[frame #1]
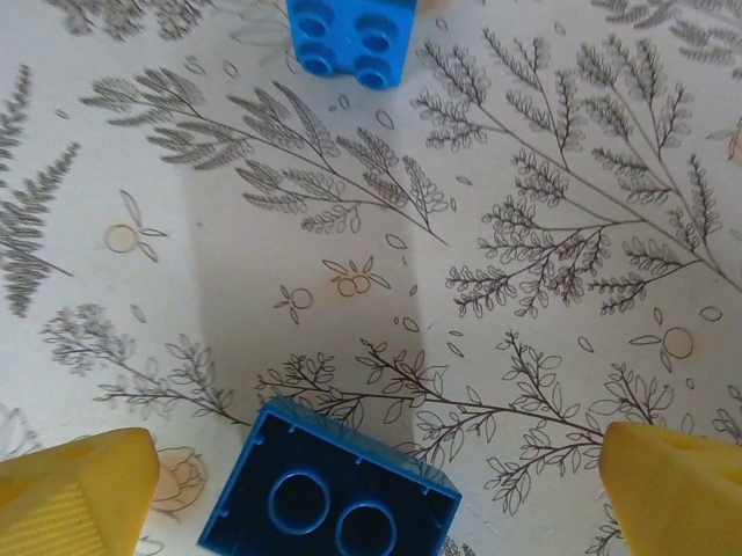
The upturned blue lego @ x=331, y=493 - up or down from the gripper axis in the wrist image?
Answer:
Down
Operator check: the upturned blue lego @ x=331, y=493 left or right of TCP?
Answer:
Left
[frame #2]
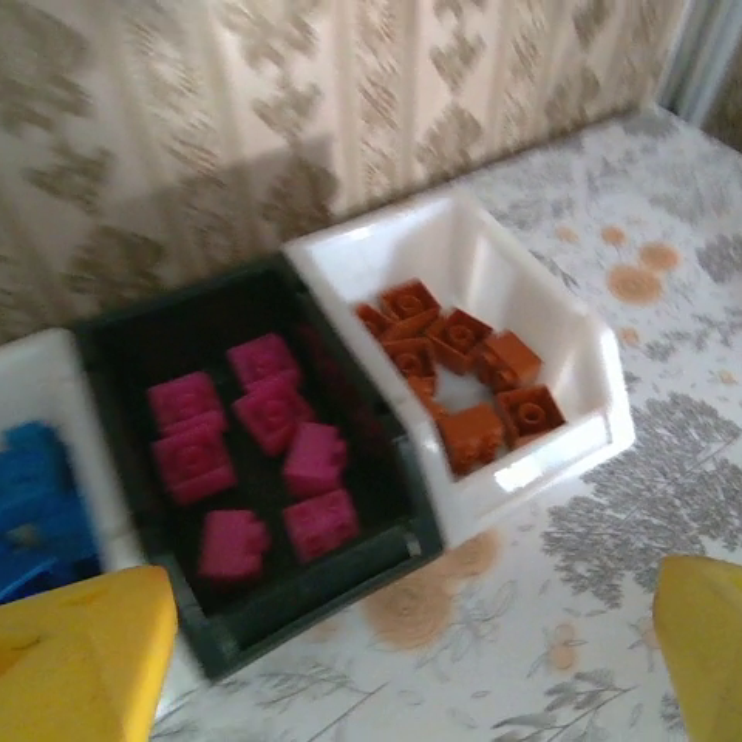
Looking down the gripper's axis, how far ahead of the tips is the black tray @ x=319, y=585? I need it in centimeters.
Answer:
12.5 cm
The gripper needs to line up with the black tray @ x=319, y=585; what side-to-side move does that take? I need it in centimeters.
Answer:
3.8 cm left
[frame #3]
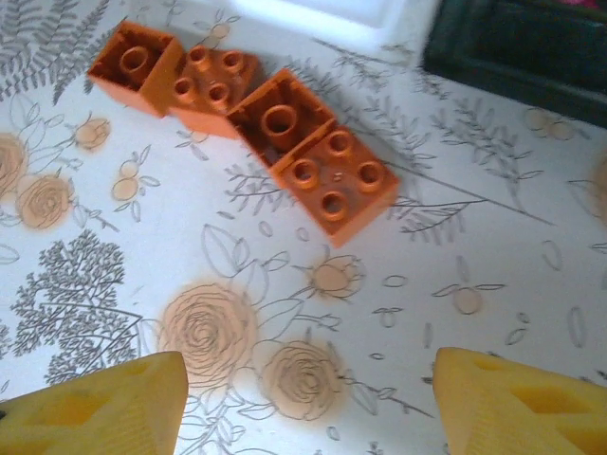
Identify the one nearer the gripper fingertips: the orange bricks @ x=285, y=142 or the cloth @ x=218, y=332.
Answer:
The cloth
